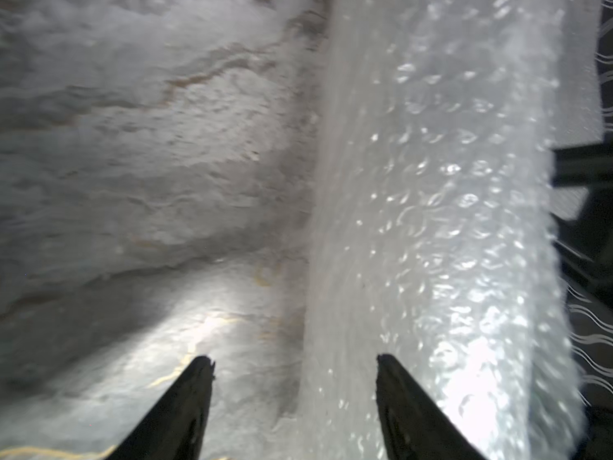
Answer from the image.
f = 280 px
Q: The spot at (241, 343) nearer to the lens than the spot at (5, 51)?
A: nope
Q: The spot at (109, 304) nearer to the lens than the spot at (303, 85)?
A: yep
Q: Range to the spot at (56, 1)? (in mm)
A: Around 80 mm.
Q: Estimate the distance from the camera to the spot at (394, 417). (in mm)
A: Approximately 87 mm.
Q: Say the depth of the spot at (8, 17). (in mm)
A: About 74 mm.
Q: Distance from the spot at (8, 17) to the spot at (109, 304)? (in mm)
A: Estimated: 88 mm.
